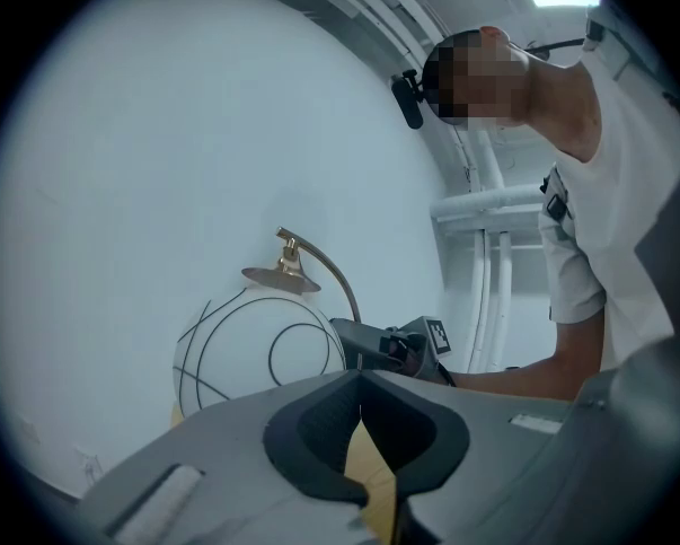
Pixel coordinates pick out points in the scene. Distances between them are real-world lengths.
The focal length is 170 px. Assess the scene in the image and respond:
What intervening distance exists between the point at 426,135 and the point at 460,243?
44.87 inches

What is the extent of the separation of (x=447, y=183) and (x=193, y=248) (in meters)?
2.172

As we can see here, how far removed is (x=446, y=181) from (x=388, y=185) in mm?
1244

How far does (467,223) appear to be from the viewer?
114.3cm

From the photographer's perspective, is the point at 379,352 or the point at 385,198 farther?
the point at 385,198

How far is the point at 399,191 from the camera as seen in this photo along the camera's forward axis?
92.6 cm

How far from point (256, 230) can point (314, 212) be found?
204 millimetres

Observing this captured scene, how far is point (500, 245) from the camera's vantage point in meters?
1.009

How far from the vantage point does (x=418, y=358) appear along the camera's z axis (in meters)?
0.191

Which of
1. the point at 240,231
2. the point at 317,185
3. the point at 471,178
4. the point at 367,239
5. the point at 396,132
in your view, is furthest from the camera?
the point at 471,178

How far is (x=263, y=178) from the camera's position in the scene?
0.451 m

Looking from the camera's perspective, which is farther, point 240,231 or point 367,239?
point 367,239

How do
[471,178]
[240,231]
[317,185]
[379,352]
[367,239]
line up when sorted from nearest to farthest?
[379,352] → [240,231] → [317,185] → [367,239] → [471,178]

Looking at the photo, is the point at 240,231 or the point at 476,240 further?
the point at 476,240

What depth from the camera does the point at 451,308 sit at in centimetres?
132.0

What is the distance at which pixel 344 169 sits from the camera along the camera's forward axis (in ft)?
2.140

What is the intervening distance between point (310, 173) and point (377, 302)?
59.3 centimetres

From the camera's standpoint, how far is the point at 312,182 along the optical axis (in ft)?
1.832

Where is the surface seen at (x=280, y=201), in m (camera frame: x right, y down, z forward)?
(-0.182, -0.216, 0.486)

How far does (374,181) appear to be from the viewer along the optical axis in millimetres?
781

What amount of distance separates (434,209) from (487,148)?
2.771 ft

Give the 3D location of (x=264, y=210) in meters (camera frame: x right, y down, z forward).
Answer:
(-0.217, -0.178, 0.457)

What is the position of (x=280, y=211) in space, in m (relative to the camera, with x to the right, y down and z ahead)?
(-0.180, -0.183, 0.487)
